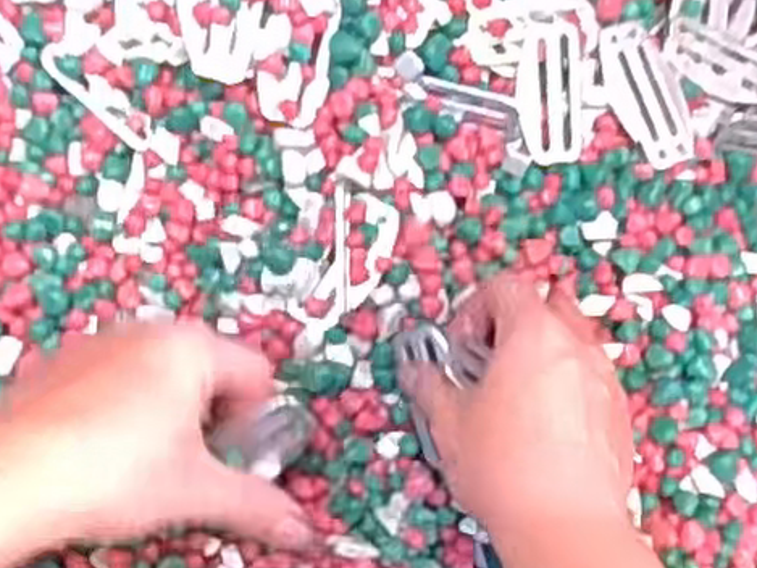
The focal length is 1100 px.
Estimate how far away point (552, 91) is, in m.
0.481
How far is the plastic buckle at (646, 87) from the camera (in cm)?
49.0
